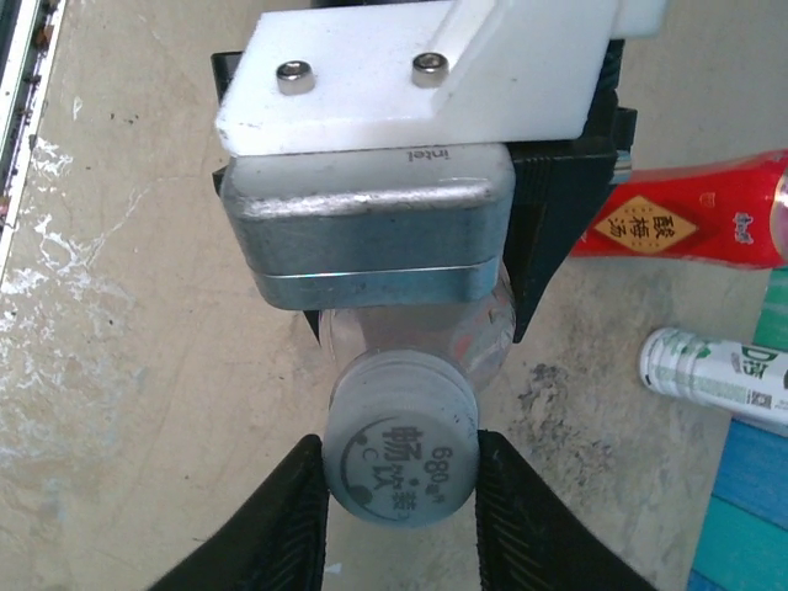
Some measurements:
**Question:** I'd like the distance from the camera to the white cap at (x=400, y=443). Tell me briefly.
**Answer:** Close to 4 inches.

